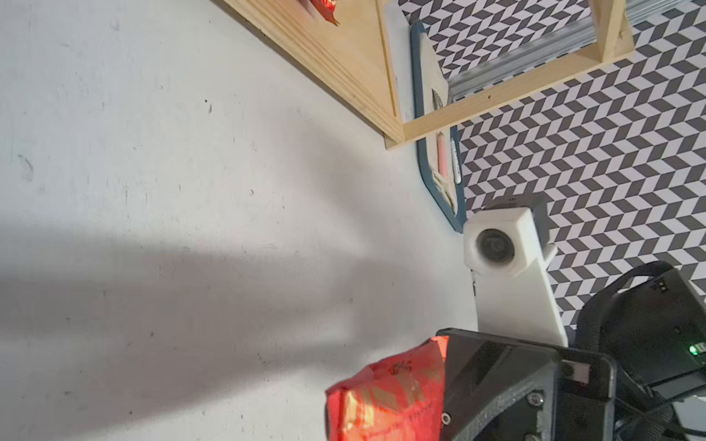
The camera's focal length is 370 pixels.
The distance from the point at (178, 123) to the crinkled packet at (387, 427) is 16.2 centimeters.
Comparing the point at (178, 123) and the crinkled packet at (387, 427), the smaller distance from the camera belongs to the crinkled packet at (387, 427).
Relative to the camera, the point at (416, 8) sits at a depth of 71.6 centimeters.
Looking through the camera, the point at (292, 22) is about 27.0 centimeters away.
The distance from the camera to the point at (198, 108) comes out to 20.2 centimeters.
